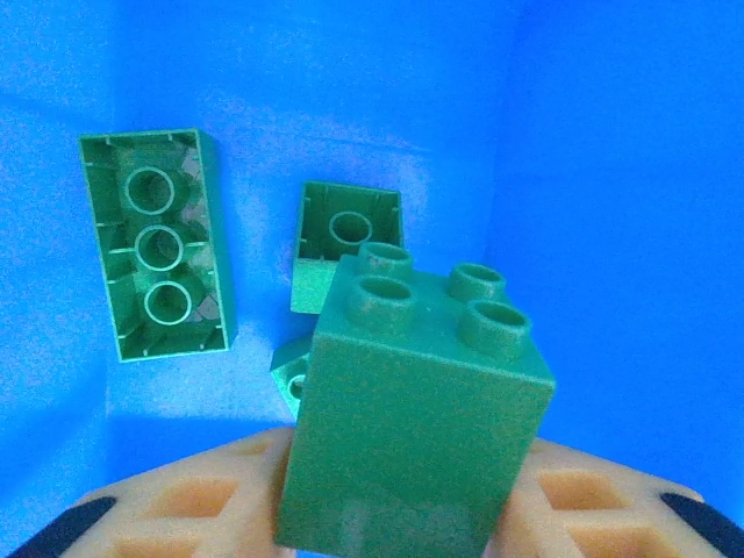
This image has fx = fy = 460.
With pixel rows counted downward from the top edge, which has the smaller row number, the green lego at 427,390 or the small green brick at 342,215?
Answer:
the small green brick
If fog creeps into the image from the top edge, which of the green lego at 427,390 or the small green brick at 342,215 is swallowed first?
Answer:
the small green brick
